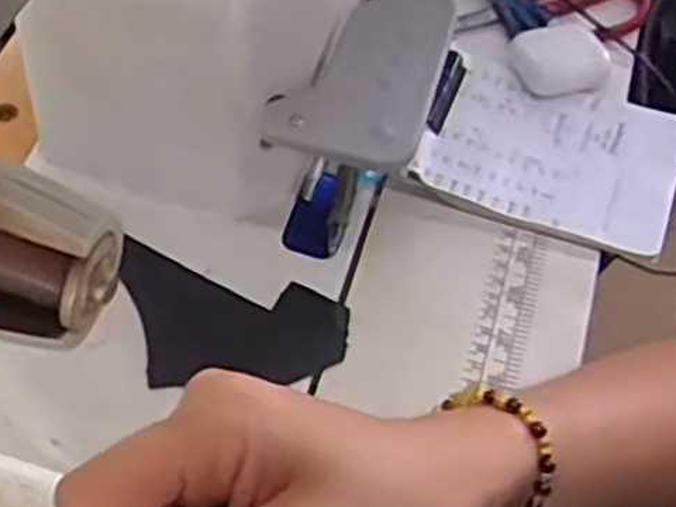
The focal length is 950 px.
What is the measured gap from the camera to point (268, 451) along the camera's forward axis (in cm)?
22.7

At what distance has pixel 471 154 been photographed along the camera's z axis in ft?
1.751

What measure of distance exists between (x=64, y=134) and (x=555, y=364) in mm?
268

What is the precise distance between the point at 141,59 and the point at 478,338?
0.207 metres

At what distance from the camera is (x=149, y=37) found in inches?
15.65

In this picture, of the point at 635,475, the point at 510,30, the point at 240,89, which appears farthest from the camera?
the point at 510,30

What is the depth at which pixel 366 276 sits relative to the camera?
490 millimetres

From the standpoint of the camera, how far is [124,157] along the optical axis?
47.7cm

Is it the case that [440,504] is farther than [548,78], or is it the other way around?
[548,78]

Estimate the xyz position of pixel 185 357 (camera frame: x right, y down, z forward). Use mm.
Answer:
(-73, 50, 457)

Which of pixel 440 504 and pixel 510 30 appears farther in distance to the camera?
pixel 510 30

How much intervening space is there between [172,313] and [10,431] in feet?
0.304

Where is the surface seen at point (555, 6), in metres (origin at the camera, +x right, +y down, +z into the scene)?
(0.141, -0.160, 0.619)

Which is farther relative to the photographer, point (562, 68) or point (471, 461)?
point (562, 68)

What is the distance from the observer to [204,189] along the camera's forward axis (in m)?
0.498

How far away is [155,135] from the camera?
454 mm

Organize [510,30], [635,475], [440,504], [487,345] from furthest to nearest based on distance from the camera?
[510,30] → [487,345] → [635,475] → [440,504]

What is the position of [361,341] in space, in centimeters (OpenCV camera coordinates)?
(1.1, 4.3, 47.1)

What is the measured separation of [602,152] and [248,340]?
0.742 feet

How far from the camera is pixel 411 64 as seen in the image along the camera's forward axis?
18.32 inches

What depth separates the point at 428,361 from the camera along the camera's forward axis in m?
0.463

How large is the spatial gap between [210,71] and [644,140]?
0.873 ft
